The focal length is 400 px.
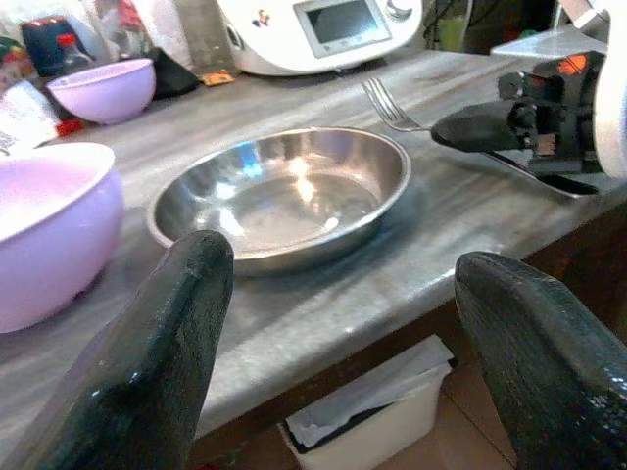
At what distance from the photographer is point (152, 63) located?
57.1cm

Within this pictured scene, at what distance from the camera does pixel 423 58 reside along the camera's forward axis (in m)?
0.569

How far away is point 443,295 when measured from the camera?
0.648ft

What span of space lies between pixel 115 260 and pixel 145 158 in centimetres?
19.7

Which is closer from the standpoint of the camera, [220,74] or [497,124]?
[497,124]

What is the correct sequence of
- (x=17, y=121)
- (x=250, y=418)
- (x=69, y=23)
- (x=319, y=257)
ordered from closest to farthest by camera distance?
1. (x=250, y=418)
2. (x=319, y=257)
3. (x=17, y=121)
4. (x=69, y=23)

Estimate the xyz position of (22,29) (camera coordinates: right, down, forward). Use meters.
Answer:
(-0.432, -0.299, 0.585)

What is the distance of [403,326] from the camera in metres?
0.193

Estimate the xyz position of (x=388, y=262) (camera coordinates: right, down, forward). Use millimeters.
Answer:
(39, 16, 211)

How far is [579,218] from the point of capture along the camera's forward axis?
0.222 m

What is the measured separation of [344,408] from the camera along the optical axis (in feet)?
2.168

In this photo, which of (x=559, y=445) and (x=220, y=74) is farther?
(x=220, y=74)

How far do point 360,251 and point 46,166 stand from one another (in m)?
0.211

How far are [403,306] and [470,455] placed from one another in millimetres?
800

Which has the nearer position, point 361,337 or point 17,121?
point 361,337

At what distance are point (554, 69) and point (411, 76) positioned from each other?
0.318 m

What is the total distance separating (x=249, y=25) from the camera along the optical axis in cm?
51.8

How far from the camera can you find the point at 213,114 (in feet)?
1.691

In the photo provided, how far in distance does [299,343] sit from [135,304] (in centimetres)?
12.0

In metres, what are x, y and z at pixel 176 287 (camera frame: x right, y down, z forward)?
(-0.025, 0.010, 0.070)

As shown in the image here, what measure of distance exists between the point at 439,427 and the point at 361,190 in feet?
2.601

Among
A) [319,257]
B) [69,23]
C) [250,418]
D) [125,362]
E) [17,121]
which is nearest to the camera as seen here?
[125,362]

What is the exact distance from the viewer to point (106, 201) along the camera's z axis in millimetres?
209
